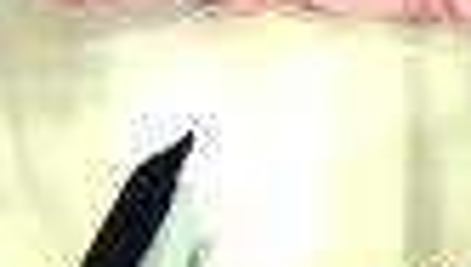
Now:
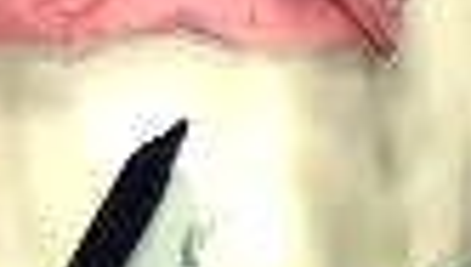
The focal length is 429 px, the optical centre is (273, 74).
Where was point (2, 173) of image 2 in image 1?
[6, 185]
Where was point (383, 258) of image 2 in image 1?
[412, 251]
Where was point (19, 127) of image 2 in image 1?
[21, 136]
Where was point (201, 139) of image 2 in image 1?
[220, 137]
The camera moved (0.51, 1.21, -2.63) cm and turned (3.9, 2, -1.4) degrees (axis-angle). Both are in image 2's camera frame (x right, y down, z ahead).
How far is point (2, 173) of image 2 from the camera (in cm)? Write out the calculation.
In image 1: (6, 185)
Lens distortion: too large to triangulate
Depth by eye ~ 22.0 cm
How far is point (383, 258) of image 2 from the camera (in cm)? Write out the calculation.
In image 1: (412, 251)
Lens distortion: too large to triangulate
Depth by eye ~ 37.4 cm
